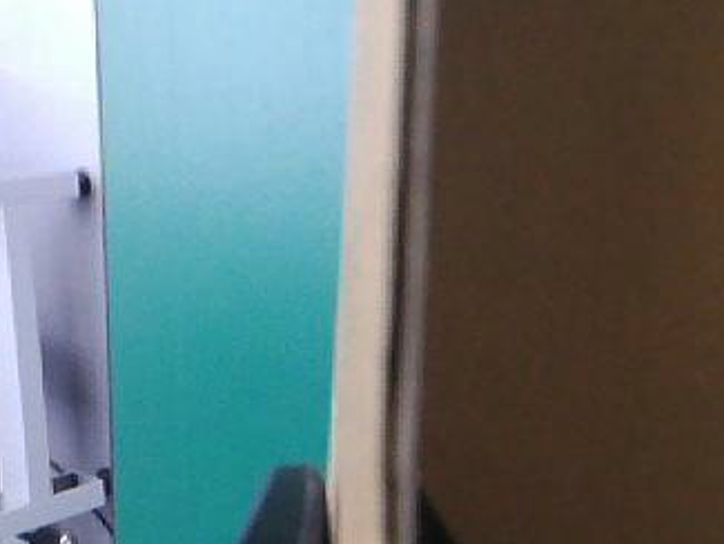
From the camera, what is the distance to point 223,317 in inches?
17.72

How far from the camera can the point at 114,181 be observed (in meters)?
0.49

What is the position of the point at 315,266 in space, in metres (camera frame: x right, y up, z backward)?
(-0.017, 0.002, -0.405)

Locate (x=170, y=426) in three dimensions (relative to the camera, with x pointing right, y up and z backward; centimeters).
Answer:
(-8.5, -6.9, -48.9)

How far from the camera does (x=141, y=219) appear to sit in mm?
483

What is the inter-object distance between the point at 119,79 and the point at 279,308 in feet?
0.45

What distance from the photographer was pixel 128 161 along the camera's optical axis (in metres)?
0.48

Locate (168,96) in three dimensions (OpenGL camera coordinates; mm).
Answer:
(-81, 73, -456)

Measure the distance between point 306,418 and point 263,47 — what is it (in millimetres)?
141

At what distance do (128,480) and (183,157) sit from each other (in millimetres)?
165

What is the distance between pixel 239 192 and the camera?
1.414 feet

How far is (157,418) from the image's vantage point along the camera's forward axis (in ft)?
1.63

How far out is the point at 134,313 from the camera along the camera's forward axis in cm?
49.7

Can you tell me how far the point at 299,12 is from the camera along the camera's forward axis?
0.39 m

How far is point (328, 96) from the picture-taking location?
0.39m
